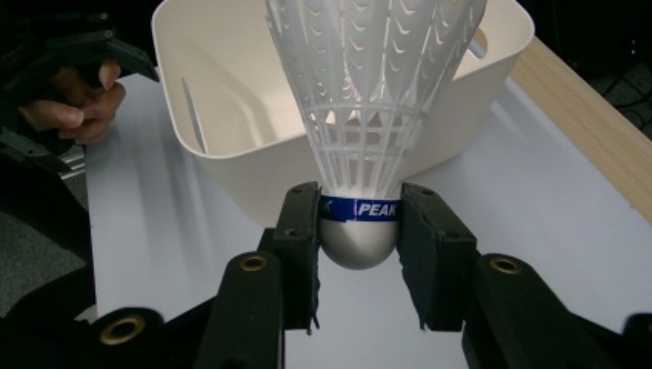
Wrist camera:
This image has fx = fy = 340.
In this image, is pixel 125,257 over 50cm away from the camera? no
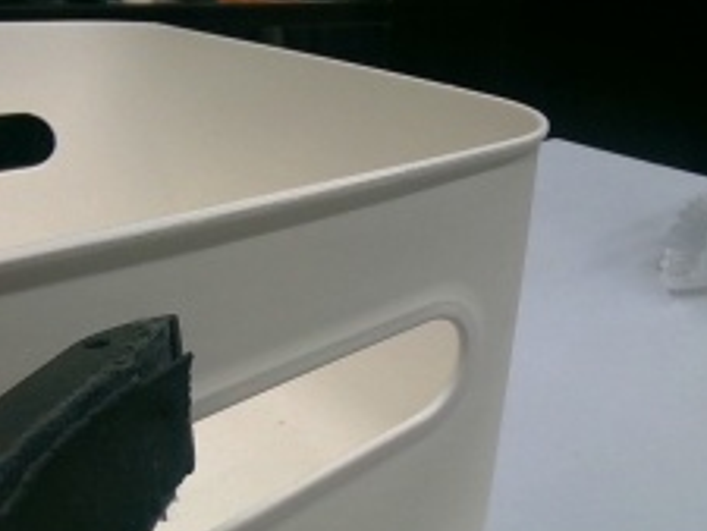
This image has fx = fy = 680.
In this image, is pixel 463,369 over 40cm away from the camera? no
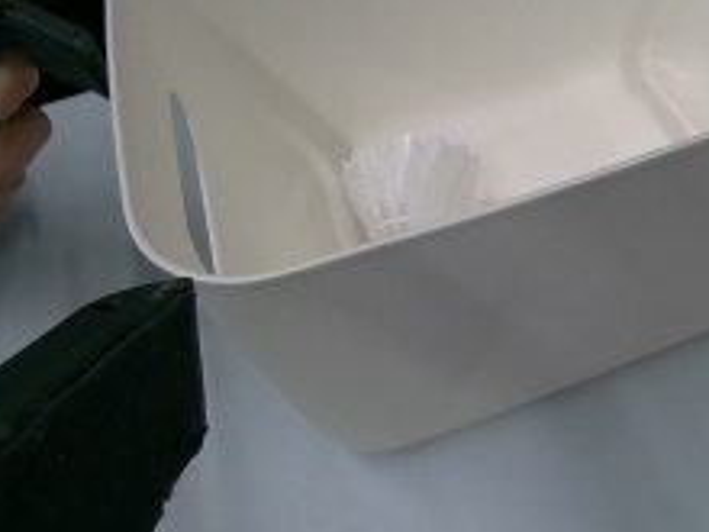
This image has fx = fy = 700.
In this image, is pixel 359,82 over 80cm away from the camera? no
